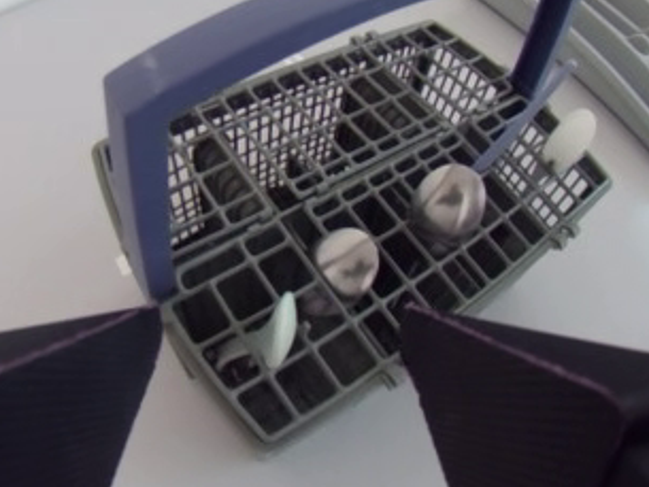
the blue handle at (322, 24) further than 5cm from cam Yes
So how far away from us is the surface at (507, 441) in this picture (cm)? Around 6.8cm
Find out if the surface at (339, 171) is farther than 30cm from the camera No
Could you figure out which of the surface at (311, 94) and the surface at (50, 388) is farther away? The surface at (311, 94)
Guess how far the surface at (505, 411) is from the lens. Measure in cm. Around 6.9cm
Given the surface at (184, 407) and the surface at (398, 169), return the one closer to the camera. The surface at (398, 169)
